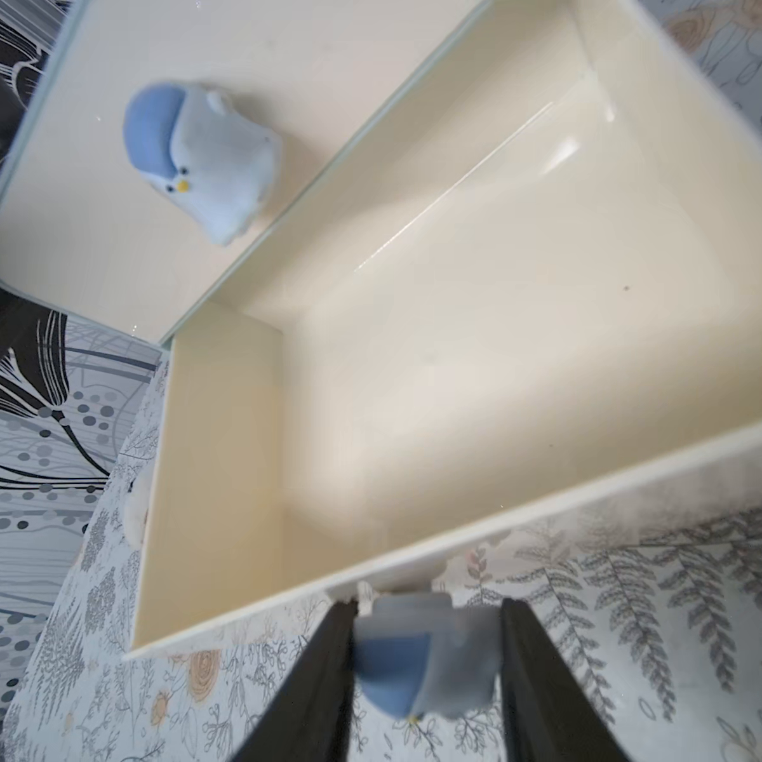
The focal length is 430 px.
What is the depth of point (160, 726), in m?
0.28
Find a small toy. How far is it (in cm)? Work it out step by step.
Position in the image: (207, 157)
Edge pixels: (162, 193), (237, 112)
Apparent size = √((237 − 162)² + (193 − 112)²) = 110 px
True size ≈ 2.4 cm
Depth = focal length × true size / apparent size = 430 × 2.4 / 110 = 9.4 cm
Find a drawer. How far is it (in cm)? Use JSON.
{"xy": [555, 315], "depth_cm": 12.7}
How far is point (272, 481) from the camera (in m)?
0.17
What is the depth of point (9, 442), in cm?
50.5
